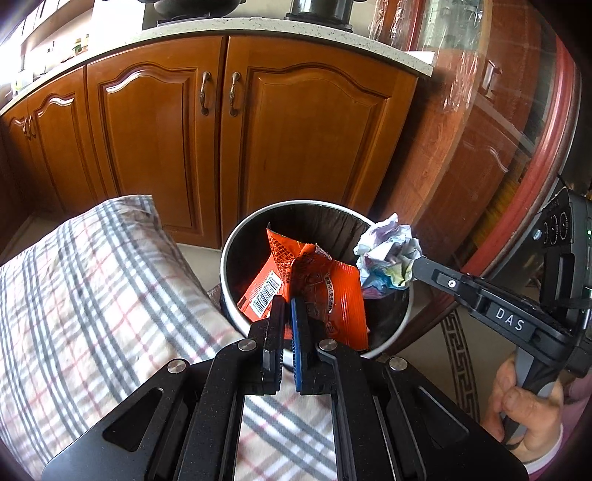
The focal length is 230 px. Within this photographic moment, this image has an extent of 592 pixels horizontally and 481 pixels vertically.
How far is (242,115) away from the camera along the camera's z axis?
1.588 ft

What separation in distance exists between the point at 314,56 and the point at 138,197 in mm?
455

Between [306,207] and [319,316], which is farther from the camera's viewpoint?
[306,207]

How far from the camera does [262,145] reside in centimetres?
54.1

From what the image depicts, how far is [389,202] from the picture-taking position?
2.229 feet

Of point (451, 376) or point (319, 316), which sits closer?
point (319, 316)

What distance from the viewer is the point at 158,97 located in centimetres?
42.9

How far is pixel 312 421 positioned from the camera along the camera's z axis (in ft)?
0.43

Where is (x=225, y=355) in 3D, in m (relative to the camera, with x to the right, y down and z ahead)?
(-0.022, 0.040, 0.074)

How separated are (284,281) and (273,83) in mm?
492

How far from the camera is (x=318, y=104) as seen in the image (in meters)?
0.46

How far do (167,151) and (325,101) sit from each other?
0.44 meters

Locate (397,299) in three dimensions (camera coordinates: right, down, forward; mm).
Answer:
(128, 63, 233)

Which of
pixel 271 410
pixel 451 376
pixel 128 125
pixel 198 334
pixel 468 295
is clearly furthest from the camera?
pixel 451 376

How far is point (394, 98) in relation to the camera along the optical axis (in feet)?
1.39

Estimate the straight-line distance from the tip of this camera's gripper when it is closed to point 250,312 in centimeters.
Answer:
2.7

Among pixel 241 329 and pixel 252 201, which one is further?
pixel 252 201

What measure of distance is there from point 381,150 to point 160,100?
589 mm

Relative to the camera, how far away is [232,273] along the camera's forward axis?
0.716ft

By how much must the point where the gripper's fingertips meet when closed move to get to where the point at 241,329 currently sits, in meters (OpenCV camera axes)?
(-0.035, 0.035, 0.045)

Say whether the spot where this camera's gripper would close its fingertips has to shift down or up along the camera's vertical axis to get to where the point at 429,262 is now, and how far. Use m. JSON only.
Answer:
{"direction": "up", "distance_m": 0.021}

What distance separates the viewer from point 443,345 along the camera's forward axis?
708 millimetres

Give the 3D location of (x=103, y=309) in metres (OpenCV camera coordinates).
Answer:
(-0.181, 0.065, 0.168)

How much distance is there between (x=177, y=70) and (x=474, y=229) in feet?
3.10

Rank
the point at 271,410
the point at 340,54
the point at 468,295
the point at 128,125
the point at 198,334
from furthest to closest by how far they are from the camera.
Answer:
the point at 128,125 > the point at 340,54 > the point at 198,334 > the point at 271,410 > the point at 468,295

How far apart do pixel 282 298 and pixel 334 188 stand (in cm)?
55.3

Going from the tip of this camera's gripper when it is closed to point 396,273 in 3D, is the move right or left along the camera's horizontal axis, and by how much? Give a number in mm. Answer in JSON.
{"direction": "right", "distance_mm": 89}
